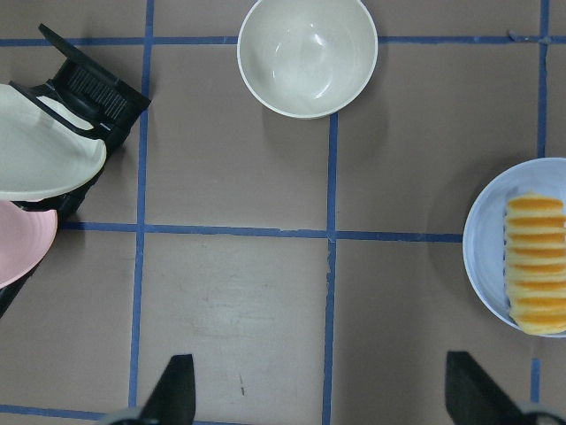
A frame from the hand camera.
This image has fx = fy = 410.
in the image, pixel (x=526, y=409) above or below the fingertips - Below.
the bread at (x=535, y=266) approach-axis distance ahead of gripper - 27.3 centimetres.
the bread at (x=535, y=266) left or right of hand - Right.
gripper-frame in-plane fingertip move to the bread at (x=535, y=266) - 25.0 centimetres right, 2.9 centimetres down.
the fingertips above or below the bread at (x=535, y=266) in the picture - Below.
